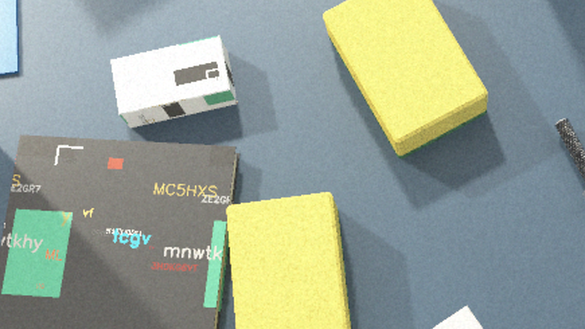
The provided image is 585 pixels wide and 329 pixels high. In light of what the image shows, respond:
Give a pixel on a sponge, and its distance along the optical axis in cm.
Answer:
(406, 63), 72.6 cm

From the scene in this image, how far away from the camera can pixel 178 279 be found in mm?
728

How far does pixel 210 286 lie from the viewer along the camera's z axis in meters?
0.72

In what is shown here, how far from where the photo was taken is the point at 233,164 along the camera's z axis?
746mm

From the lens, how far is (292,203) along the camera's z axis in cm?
70.9

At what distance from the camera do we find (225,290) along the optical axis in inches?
29.01

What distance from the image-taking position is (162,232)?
0.74 metres

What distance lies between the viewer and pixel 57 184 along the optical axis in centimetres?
75.9

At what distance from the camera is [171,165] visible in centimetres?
75.2
